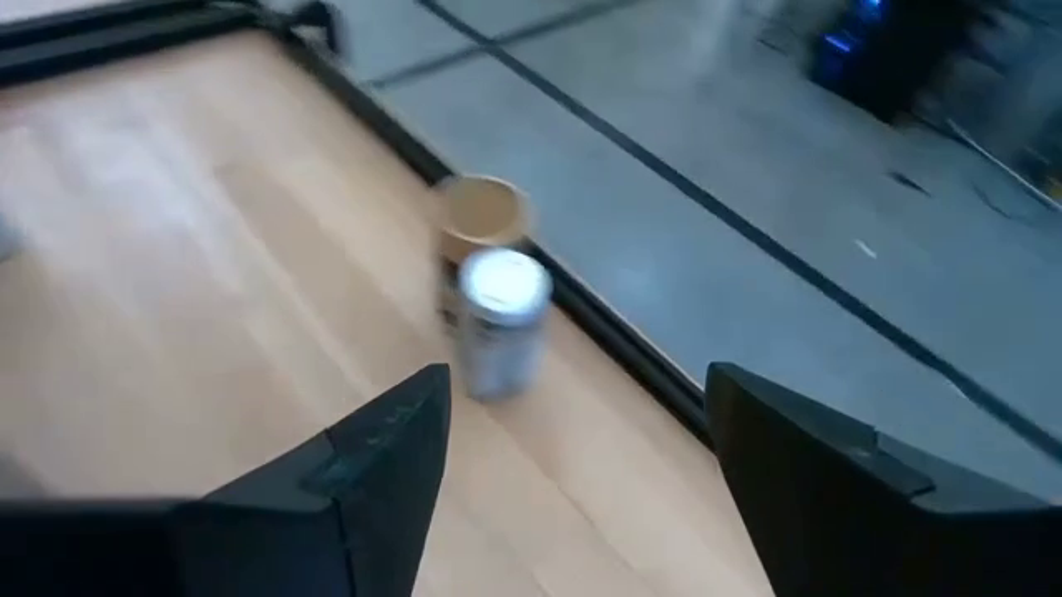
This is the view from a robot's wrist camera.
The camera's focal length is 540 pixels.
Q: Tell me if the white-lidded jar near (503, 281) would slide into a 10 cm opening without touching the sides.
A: Yes.
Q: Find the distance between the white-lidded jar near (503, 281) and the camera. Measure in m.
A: 0.301 m.
